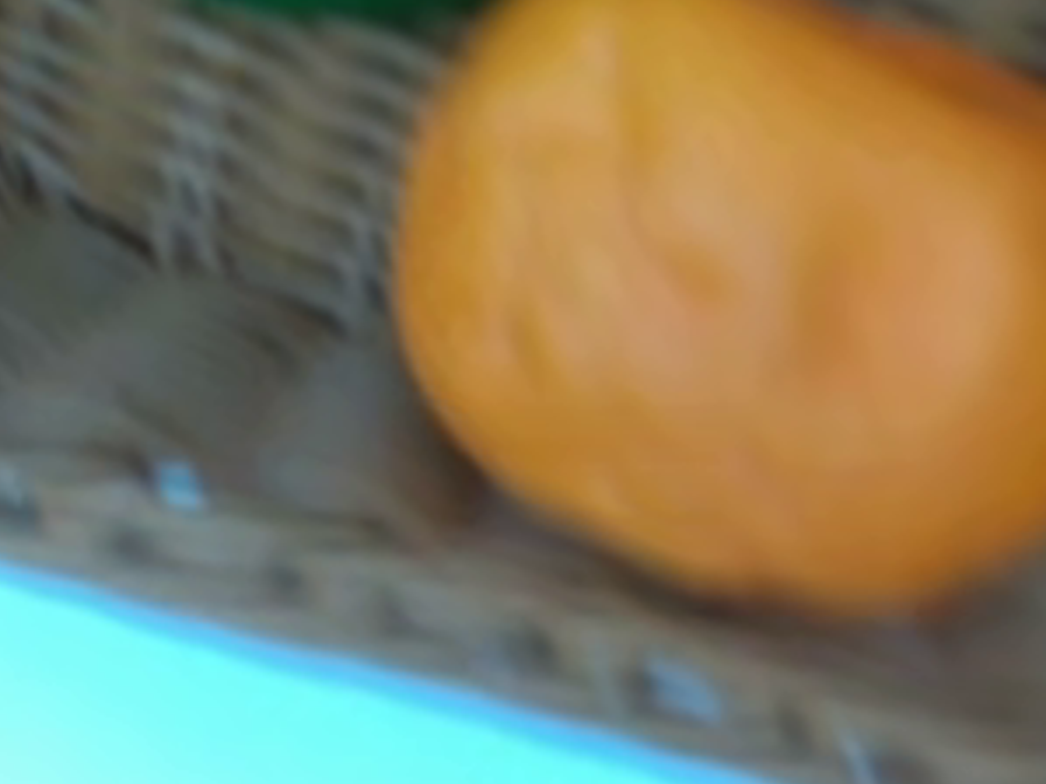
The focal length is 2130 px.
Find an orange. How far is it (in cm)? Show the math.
Location: (767, 260)
Edges: (668, 577), (875, 24)
Apparent size = √((875 − 668)² + (577 − 24)²) = 590 px
Actual size ≈ 5.6 cm
Depth = focal length × actual size / apparent size = 2130 × 5.6 / 590 = 20.2 cm
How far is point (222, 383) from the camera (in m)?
0.235
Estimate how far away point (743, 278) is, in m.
0.195
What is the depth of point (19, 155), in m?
0.264
